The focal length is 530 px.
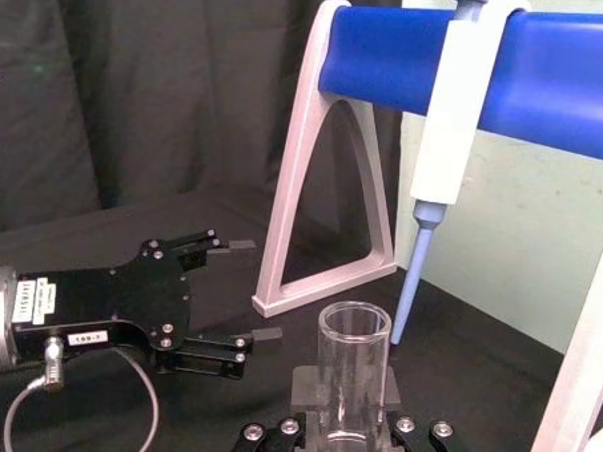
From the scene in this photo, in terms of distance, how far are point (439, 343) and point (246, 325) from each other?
174 millimetres

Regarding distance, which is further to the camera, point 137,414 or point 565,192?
point 565,192

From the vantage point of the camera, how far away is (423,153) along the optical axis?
305 mm

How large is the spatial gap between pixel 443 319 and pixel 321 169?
450 millimetres

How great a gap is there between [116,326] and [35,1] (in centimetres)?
46.0

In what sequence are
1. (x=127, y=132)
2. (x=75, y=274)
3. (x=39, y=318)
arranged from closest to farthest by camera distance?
1. (x=39, y=318)
2. (x=75, y=274)
3. (x=127, y=132)

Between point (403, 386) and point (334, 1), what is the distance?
0.317m

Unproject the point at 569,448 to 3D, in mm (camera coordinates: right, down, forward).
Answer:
(138, 115, 270)

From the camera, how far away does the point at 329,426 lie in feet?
0.459

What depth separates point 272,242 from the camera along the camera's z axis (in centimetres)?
48.7

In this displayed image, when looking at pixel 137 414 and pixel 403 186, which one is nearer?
pixel 137 414

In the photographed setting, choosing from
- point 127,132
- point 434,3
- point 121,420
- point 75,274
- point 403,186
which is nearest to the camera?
point 75,274

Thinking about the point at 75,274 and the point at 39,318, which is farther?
the point at 75,274

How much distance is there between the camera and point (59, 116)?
0.640 meters

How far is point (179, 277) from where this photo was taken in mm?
327

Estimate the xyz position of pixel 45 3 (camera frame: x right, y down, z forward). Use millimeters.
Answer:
(-290, -253, 587)

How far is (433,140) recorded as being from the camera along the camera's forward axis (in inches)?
11.84

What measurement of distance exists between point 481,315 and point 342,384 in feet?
1.306

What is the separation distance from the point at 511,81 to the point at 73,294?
0.279 meters

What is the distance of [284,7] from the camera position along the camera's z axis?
0.734 m

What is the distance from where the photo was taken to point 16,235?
0.639 meters

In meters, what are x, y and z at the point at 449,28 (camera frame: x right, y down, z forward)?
(0.082, -0.109, 0.287)

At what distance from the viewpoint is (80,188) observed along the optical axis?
686 mm
